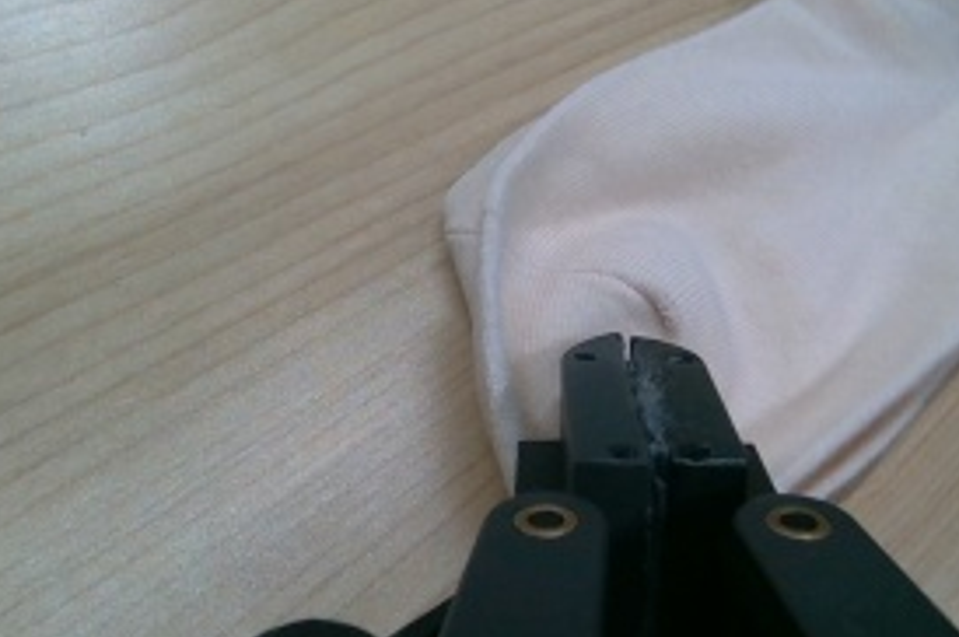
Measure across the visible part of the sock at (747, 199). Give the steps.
Actual size ≈ 7.9 cm
Opposite edges: (627, 63), (926, 402)
Size in pixels = √((926 - 627)² + (402 - 63)²) = 452 px
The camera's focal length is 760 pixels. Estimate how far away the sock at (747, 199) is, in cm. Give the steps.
Distance = focal length × actual size / size in pixels = 760 × 7.9 / 452 = 13.3 cm
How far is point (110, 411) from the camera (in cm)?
9.9
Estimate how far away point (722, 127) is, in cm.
13.5
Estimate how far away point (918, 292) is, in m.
0.137
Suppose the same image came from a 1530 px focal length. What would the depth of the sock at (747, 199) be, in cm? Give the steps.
Distance = focal length × actual size / size in pixels = 1530 × 7.9 / 452 = 26.7 cm
